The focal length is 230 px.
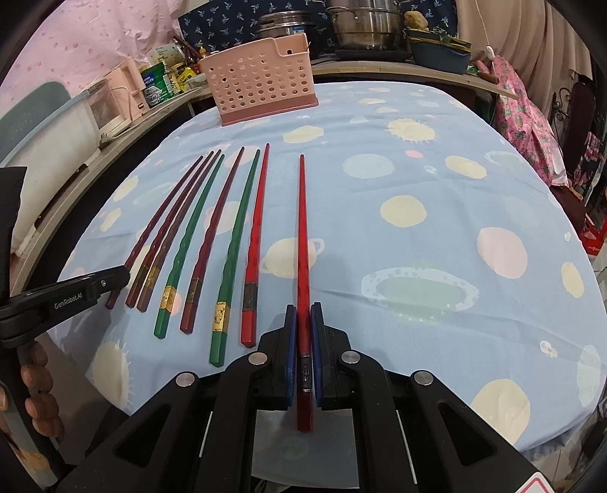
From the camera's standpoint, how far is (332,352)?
79 mm

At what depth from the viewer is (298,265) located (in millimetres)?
151

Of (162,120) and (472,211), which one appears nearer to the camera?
(472,211)

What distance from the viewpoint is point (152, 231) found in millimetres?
211

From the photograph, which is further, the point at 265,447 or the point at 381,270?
the point at 381,270

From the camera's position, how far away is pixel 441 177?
182mm

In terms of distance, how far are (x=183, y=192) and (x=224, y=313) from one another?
0.178 metres

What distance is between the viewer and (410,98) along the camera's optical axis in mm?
342

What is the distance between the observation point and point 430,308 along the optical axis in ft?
0.385

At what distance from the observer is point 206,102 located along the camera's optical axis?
2.075 feet

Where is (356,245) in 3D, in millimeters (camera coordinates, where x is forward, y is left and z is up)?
(154, -34, 6)

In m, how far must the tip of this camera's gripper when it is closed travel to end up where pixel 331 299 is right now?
0.019

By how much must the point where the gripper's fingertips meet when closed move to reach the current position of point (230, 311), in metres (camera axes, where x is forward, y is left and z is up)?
(0.010, 0.048, 0.001)

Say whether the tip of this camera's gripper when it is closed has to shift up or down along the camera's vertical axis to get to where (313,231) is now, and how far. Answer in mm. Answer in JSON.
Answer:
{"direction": "up", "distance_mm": 53}

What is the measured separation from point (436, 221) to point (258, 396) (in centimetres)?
15.9

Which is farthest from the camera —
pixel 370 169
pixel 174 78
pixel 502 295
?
pixel 174 78

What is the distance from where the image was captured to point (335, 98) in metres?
0.371

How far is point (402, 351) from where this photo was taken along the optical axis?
10.7cm

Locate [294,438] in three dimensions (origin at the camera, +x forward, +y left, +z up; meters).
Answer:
(0.088, 0.005, -0.089)

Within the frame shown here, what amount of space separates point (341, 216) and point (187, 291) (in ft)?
0.412

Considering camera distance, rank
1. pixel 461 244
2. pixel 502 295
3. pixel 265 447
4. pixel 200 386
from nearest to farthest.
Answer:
pixel 200 386 → pixel 265 447 → pixel 502 295 → pixel 461 244

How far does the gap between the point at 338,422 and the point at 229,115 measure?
465mm

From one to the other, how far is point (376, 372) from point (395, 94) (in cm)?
48.7

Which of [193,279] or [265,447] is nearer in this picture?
[265,447]

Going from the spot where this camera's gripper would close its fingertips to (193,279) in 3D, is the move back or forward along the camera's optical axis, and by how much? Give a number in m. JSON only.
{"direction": "forward", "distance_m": 0.027}

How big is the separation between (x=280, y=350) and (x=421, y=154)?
0.762ft

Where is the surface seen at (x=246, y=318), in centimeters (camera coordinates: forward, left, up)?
(13.1, 3.5, -3.7)
